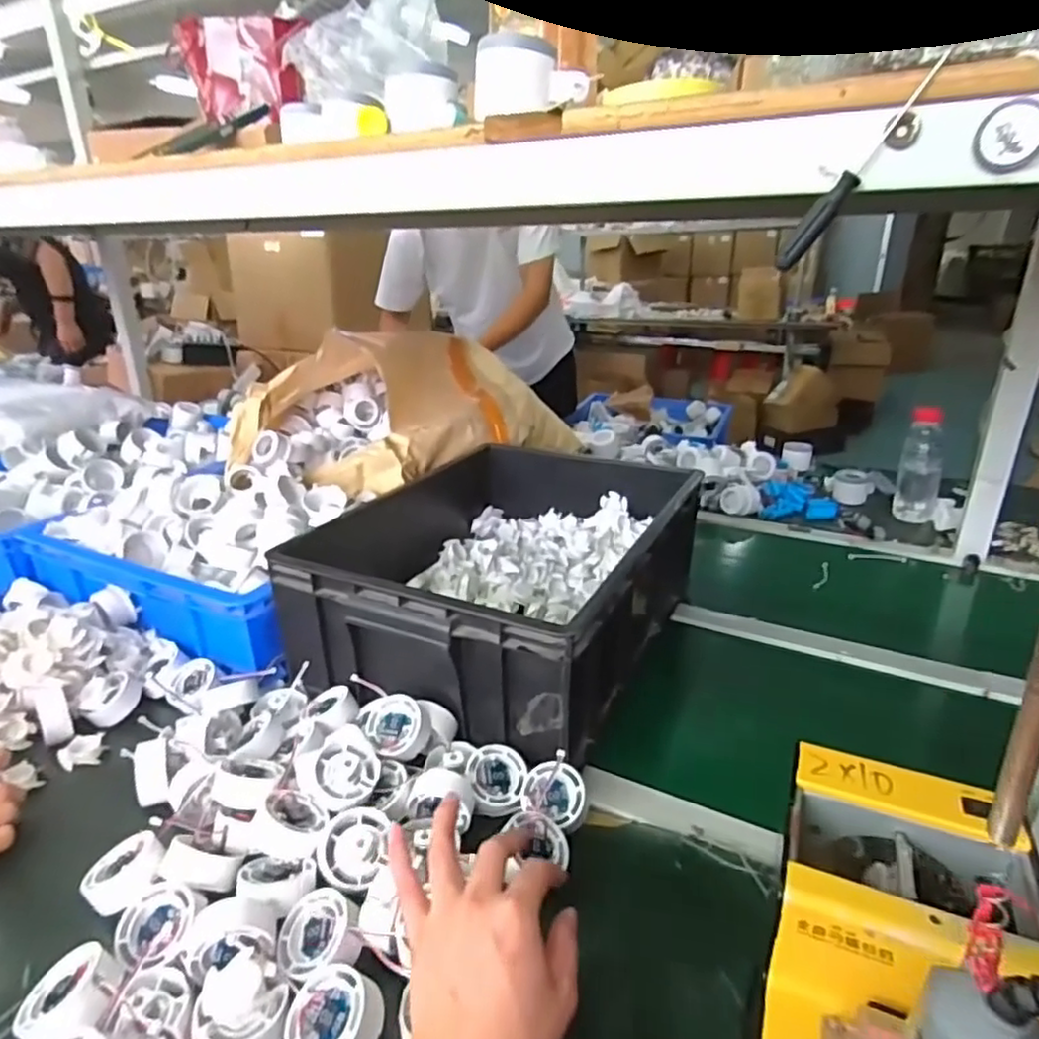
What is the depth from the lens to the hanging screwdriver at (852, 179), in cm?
36.9
